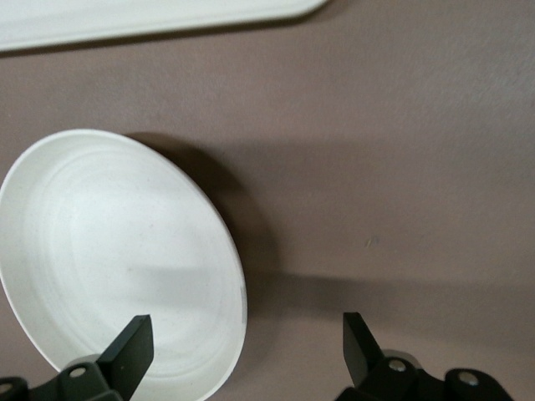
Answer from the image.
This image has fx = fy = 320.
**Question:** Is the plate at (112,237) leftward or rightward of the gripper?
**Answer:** Confirmed: left.

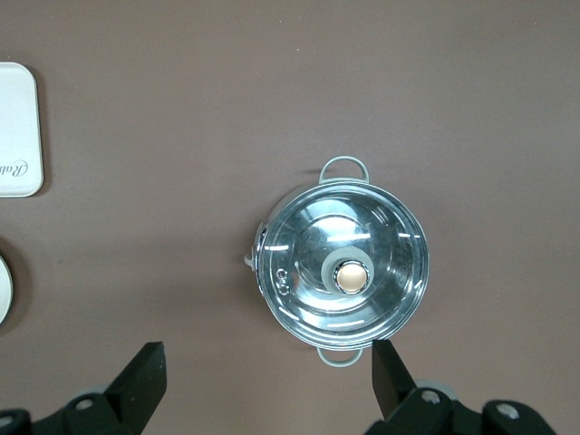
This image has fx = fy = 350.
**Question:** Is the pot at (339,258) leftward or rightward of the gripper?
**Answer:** Confirmed: right.

